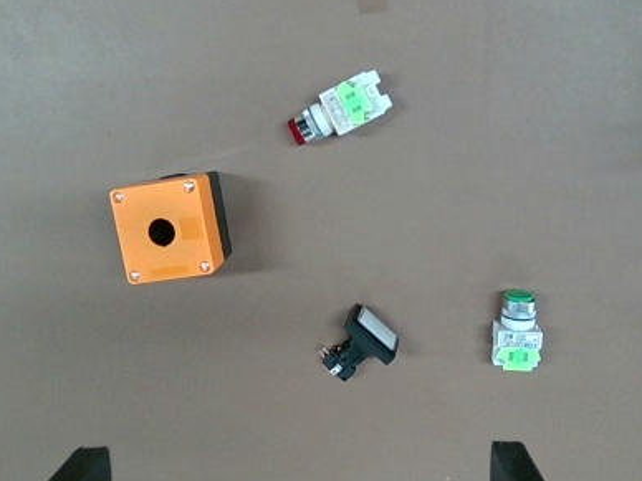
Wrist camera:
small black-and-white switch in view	Yes.
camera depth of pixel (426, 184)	54 centimetres.
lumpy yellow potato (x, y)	Not visible.
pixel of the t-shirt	No t-shirt visible.
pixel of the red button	(341, 109)
